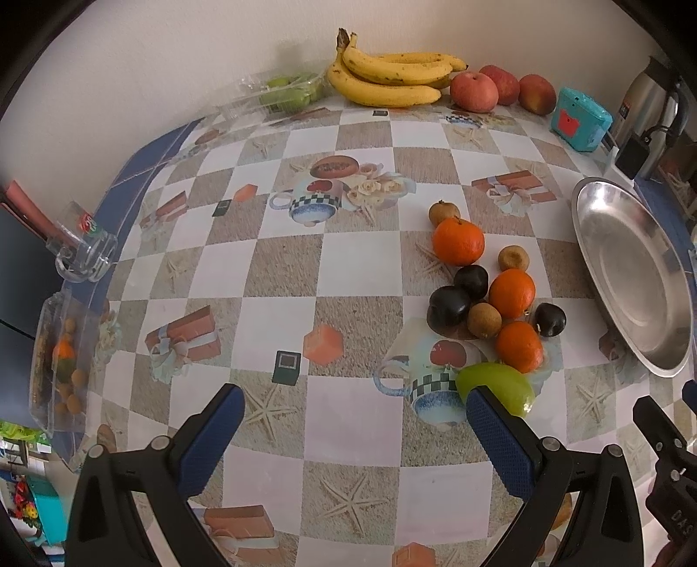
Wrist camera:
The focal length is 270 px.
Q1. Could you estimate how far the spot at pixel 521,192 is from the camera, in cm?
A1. 22.4 cm

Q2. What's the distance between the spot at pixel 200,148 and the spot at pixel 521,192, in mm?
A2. 476 mm

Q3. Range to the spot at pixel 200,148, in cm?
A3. 34.0 cm

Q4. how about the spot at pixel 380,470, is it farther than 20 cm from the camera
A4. no

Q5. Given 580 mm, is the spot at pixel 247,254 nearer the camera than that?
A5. yes

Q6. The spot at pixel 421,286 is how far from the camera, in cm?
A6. 20.1 cm

